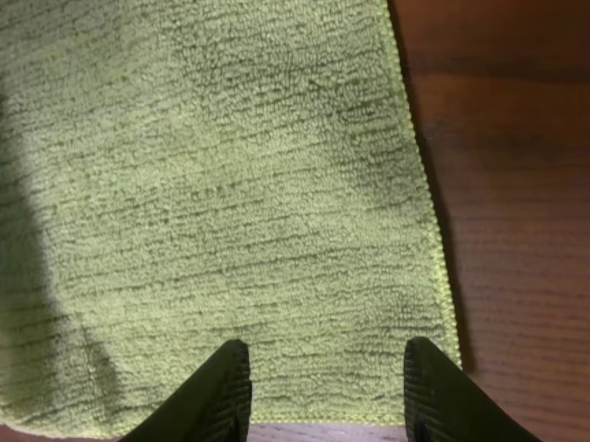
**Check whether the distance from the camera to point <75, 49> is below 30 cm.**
yep

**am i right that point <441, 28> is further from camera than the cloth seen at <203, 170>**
nope

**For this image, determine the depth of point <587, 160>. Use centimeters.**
approx. 11.8 cm

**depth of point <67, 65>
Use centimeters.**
approx. 16.2 cm

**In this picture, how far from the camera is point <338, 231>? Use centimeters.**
approx. 14.6 cm

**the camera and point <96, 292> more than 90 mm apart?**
yep

